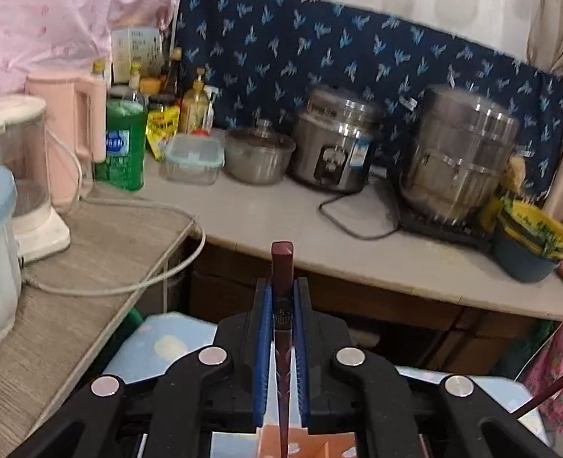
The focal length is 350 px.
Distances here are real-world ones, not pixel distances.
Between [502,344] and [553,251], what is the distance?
35.7 centimetres

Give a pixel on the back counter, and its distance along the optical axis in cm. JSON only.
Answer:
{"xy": [281, 220], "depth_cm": 77.8}

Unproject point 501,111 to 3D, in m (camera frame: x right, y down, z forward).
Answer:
(0.527, -0.267, 0.684)

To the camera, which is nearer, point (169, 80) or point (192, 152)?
point (192, 152)

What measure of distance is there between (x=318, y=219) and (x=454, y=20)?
879mm

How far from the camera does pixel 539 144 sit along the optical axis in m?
0.921

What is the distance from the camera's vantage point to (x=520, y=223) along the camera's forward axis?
714 millimetres

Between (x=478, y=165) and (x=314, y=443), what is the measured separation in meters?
0.727

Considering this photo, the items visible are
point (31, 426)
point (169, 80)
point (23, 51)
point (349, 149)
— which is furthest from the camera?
point (169, 80)

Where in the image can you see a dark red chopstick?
(281, 374)

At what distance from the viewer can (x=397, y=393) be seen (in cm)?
6.3

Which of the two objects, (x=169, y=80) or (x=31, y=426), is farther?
(x=169, y=80)

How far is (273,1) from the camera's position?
0.944 meters

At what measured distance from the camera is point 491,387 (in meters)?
0.485

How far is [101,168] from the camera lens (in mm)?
666

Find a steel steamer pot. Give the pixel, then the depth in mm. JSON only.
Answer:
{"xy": [458, 151], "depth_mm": 737}

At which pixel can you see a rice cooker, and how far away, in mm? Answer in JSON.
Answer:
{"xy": [332, 157], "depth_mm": 877}

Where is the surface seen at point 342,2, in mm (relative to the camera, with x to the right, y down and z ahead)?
(211, -761, 1000)

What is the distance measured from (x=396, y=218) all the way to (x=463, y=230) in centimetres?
18.8

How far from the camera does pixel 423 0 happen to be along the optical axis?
3.105 feet

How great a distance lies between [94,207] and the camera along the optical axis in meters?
0.606

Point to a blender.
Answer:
(18, 174)
